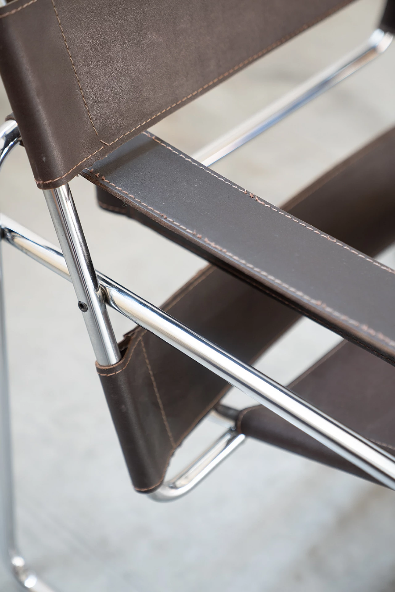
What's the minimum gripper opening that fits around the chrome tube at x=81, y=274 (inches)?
0.8 inches
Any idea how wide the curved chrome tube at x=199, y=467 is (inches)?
0.7 inches
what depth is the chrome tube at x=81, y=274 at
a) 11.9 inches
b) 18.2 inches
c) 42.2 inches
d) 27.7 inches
d) 27.7 inches
